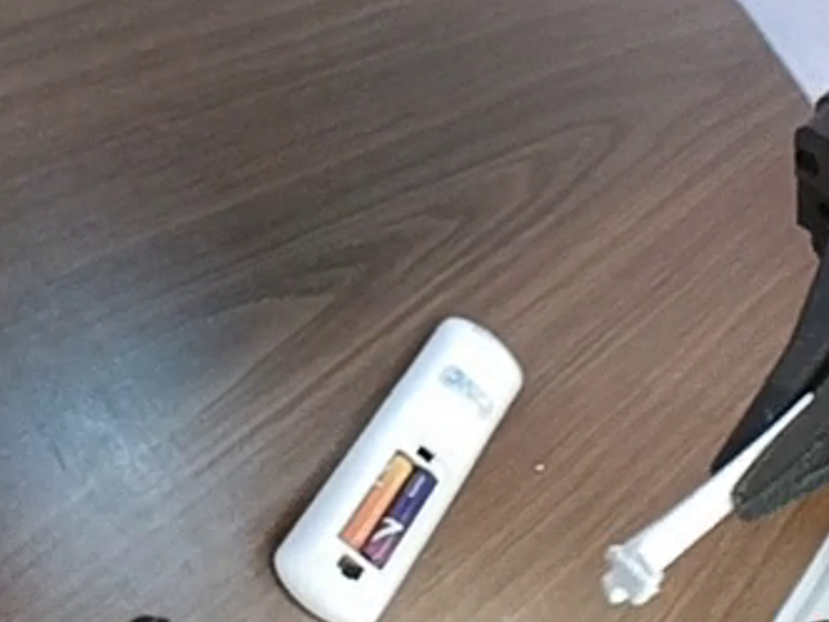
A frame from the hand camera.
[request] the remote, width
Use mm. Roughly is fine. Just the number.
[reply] 45
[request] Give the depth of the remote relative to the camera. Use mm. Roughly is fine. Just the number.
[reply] 290
